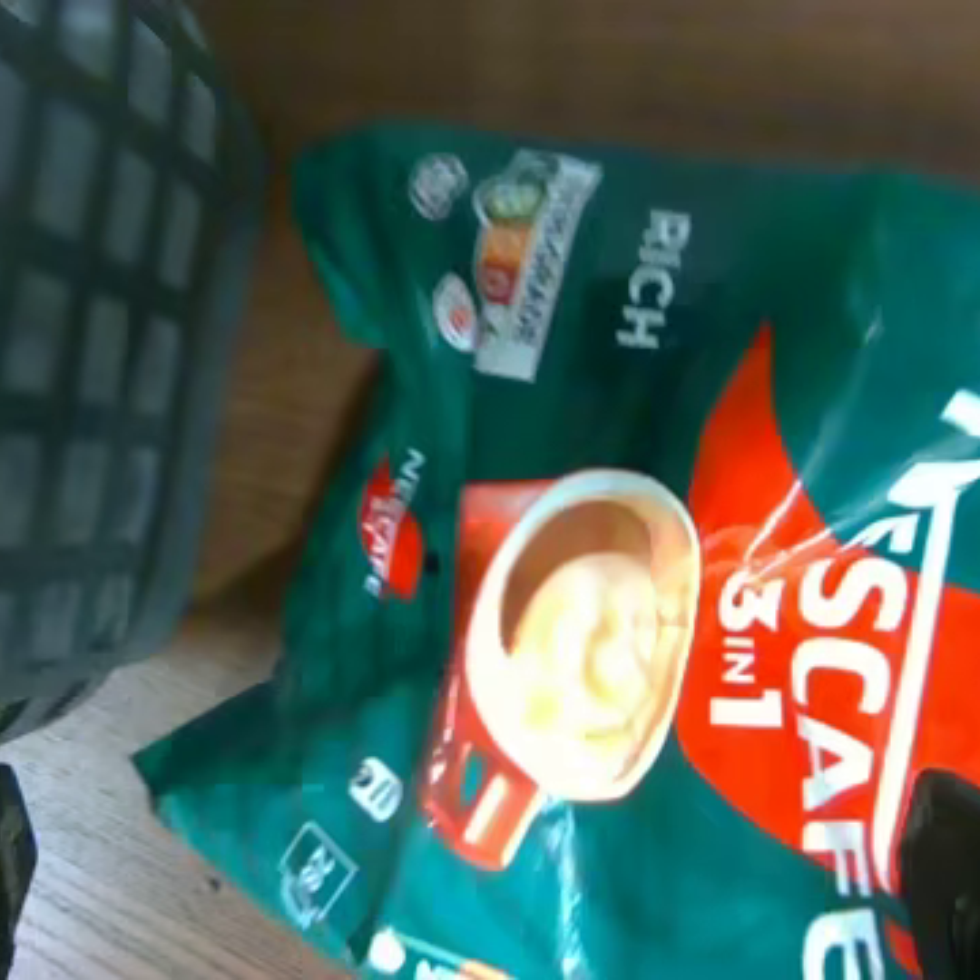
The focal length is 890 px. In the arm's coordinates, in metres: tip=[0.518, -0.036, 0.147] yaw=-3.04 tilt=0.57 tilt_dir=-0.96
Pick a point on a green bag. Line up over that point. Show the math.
Green bag: pixel (782, 534)
Spot straight below the gripper: (573, 712)
Error right in the image ≈ 0.035 m
Error up in the image ≈ 0.031 m
Image right, in the arm's axes = (cos(yaw), sin(yaw)) = (cos(-3.04), sin(-3.04)) = (-0.995, -0.101)
Image up, in the arm's axes = (-sin(yaw), cos(yaw)) = (0.101, -0.995)
Move = error right × image right + error up × image up = 0.035 × (-0.995, -0.101) + 0.031 × (0.101, -0.995) = (-0.032, -0.034) m
Goal = tip + move = (0.518, -0.036) + (-0.032, -0.034) = (0.486, -0.070) m
Distance to move = √((-0.032)² + (-0.034)²) = 0.047 m
Lined up before moving (within 0.02 m)? 0.047 ≥ 0.02, so no
